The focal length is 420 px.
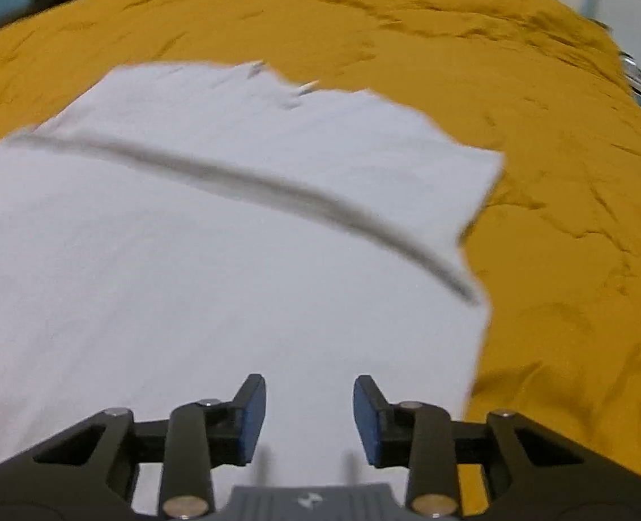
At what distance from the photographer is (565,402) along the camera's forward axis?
22.4 cm

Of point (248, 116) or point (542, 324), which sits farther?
point (248, 116)

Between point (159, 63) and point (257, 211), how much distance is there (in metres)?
0.381

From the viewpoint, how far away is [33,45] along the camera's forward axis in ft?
2.008

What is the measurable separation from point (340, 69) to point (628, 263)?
18.58 inches

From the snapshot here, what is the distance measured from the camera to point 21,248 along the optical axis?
0.248m

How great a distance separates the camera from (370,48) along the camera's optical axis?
684mm

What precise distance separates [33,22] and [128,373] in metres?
0.958

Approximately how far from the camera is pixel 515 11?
1072 millimetres

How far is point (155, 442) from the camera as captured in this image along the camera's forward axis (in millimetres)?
84

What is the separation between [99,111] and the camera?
399 mm

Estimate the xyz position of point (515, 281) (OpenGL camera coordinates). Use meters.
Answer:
(0.149, -0.015, -0.300)

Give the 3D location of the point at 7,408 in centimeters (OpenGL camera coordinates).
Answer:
(-16.8, -7.6, -17.1)

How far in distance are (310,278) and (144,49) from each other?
1.871 ft

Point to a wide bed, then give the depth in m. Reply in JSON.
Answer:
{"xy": [571, 255], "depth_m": 0.354}

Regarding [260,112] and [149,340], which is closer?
[149,340]

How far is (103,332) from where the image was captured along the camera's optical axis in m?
0.222

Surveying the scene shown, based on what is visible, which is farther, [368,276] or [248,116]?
[248,116]
